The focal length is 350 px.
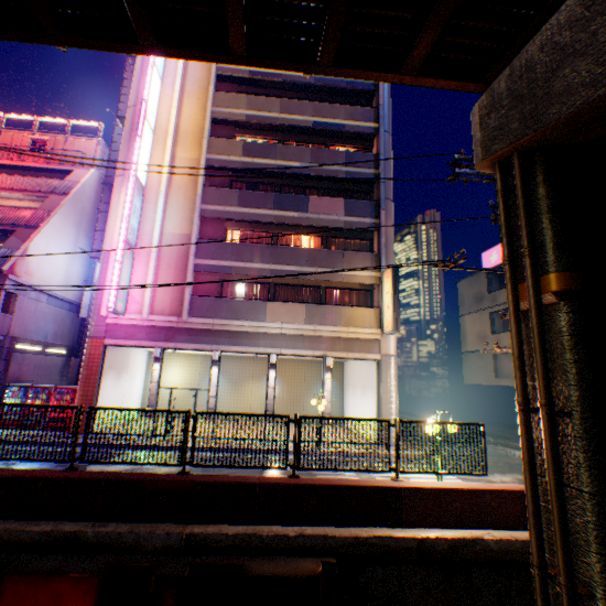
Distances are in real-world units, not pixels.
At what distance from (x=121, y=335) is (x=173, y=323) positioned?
2.61m

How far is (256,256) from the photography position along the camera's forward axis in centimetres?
1885

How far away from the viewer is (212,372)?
17597mm

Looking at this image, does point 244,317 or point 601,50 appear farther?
point 244,317

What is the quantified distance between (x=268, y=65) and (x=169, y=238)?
13.3m

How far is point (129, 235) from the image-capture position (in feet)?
55.5

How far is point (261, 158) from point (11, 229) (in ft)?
47.5

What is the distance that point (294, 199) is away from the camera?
19.8m

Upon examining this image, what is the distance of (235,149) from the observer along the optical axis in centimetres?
1992

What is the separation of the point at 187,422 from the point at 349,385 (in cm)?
1767

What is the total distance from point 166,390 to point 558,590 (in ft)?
74.0

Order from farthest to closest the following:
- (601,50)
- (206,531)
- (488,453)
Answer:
(488,453), (206,531), (601,50)

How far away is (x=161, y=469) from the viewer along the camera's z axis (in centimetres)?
1203

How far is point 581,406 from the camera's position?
19.3 ft

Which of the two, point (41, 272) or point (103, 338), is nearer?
point (103, 338)

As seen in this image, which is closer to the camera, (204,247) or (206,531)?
(206,531)

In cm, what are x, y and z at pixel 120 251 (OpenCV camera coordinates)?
(-871, -246, 1634)

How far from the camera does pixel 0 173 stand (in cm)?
2427

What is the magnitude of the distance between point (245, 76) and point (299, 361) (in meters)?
19.0

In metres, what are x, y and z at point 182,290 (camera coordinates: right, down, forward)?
(-6.33, -0.69, 18.14)

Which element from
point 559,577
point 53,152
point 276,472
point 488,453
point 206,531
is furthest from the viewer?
point 53,152

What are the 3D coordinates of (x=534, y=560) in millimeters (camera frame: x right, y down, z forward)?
(3778, 4196, 6087)

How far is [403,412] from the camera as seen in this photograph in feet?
125
